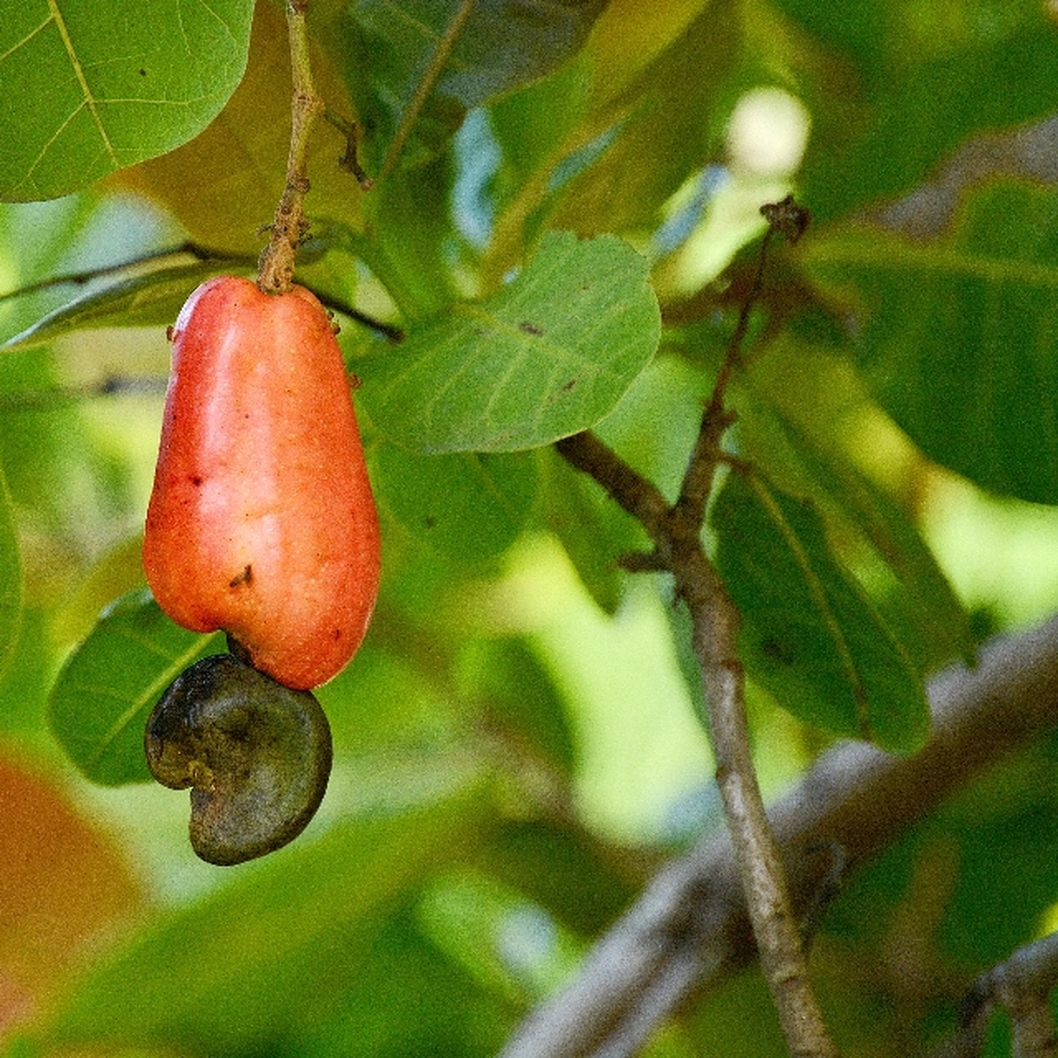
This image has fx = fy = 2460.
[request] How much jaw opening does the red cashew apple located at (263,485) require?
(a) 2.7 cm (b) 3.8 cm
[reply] (b)
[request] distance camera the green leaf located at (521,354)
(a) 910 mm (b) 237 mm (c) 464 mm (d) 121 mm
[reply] (c)
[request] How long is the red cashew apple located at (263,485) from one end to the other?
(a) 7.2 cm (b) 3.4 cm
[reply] (a)
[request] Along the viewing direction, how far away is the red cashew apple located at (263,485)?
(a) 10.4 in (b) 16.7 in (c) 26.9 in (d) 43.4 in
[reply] (b)
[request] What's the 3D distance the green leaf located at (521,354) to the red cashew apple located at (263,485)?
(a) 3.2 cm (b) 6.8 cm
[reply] (b)
